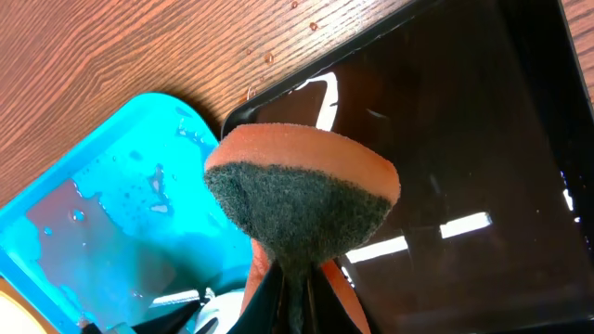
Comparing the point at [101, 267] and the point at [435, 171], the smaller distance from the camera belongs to the point at [435, 171].
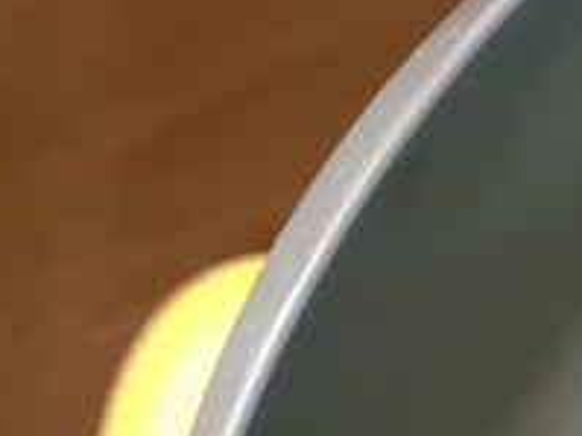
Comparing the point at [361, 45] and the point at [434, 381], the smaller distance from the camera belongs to the point at [434, 381].
